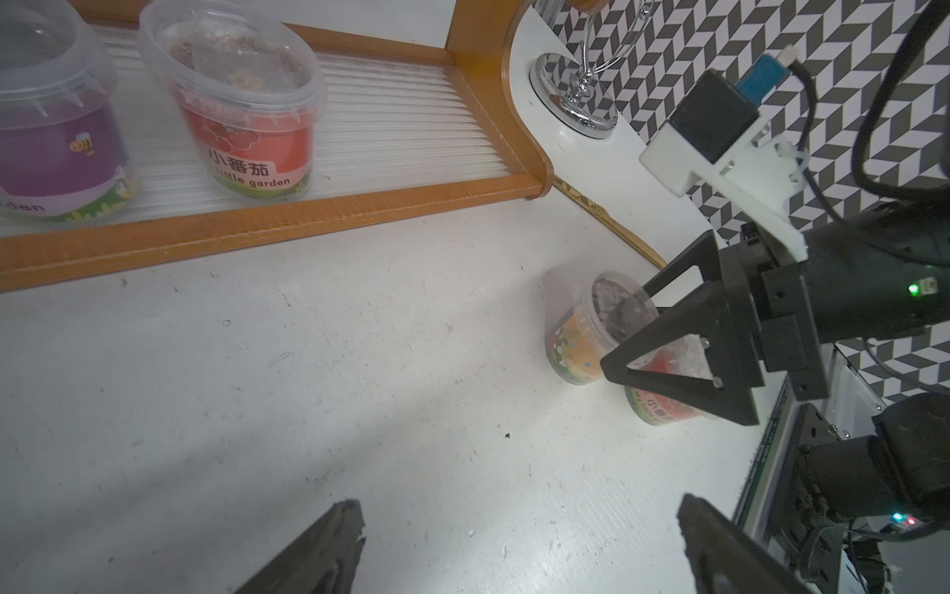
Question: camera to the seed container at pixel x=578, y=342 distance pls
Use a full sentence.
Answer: Measured from the camera, the seed container at pixel x=578, y=342 is 9.4 inches away.

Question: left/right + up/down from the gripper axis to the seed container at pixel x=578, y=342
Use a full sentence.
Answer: To line the gripper up with the seed container at pixel x=578, y=342 in its own frame, it should move 2.1 inches right and 1.3 inches down.

